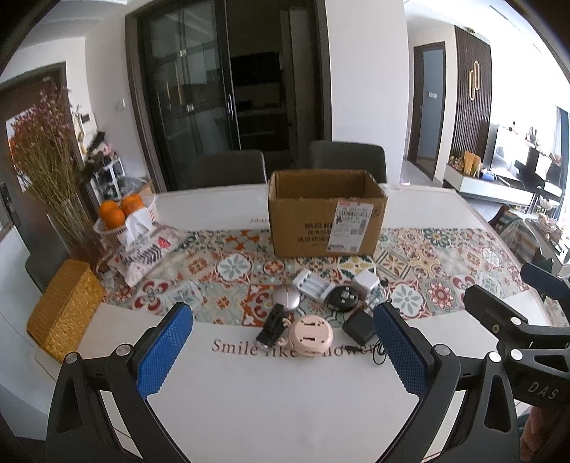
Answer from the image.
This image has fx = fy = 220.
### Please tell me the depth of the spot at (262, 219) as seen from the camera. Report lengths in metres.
0.642m.

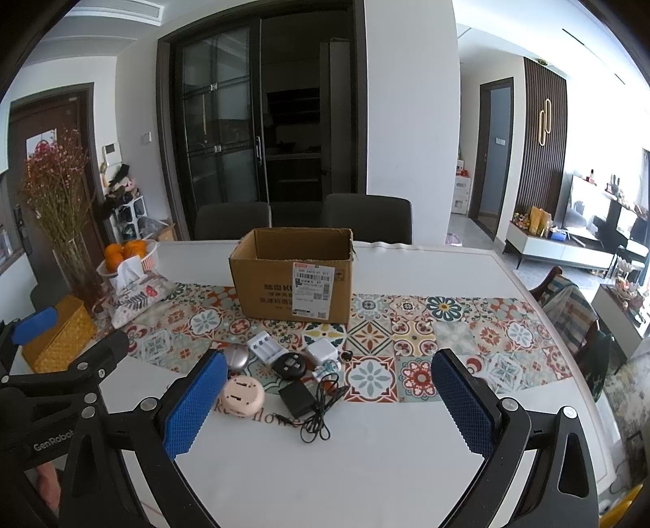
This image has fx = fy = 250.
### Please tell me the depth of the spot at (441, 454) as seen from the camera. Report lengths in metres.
0.275m.

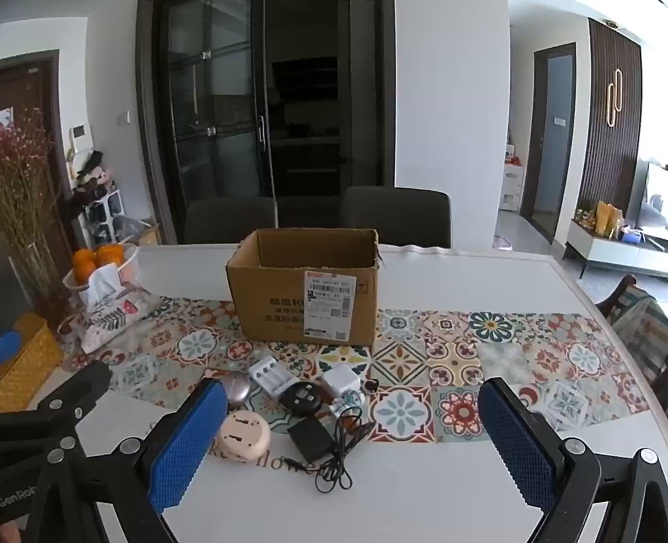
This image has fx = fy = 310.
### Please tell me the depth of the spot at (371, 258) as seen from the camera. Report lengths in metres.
0.576m.

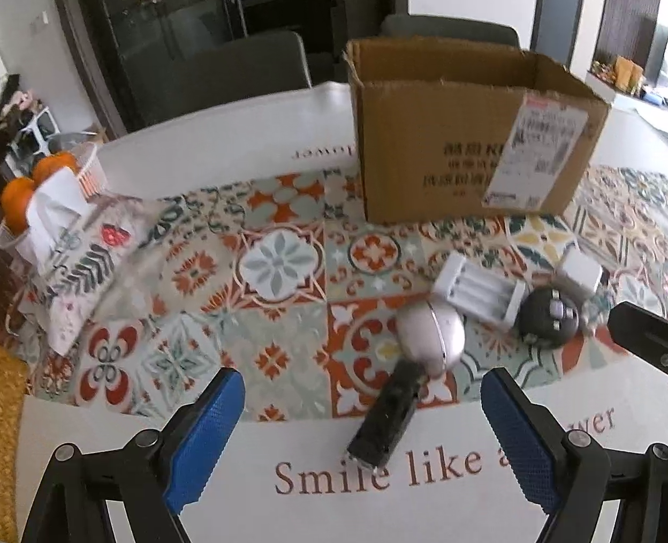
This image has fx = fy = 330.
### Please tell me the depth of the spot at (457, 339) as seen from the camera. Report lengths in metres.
0.223m.

